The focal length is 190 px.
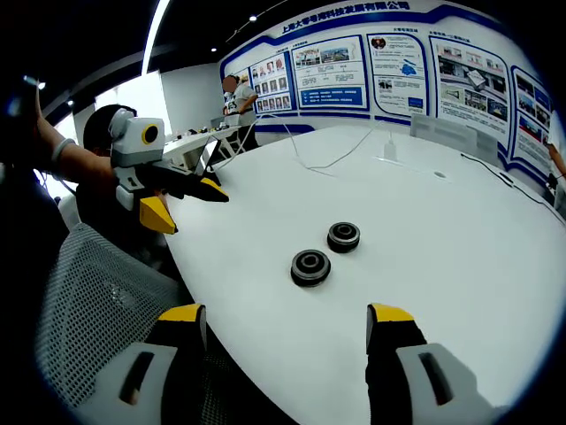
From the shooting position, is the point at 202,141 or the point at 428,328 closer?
the point at 428,328

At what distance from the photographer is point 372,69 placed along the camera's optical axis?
144.6 cm

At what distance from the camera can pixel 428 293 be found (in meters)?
0.154

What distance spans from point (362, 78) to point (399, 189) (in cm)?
213.9

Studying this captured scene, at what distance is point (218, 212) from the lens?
0.355 m

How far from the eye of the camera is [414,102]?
1.362 m

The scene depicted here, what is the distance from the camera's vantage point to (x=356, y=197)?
33.8 cm

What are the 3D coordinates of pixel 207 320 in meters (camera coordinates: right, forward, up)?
(-0.086, 0.169, -0.109)

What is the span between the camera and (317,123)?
2470 mm

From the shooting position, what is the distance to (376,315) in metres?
0.091

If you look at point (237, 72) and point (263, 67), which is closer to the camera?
point (263, 67)

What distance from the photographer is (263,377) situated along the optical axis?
117mm

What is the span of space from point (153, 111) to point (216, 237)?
4.469 metres

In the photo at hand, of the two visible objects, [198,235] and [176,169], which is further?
[198,235]

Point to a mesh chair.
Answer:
[98, 310]

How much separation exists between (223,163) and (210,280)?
0.542 metres

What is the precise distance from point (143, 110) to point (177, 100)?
0.816 meters

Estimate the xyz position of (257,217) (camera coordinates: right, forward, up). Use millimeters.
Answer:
(-50, 322, 3)
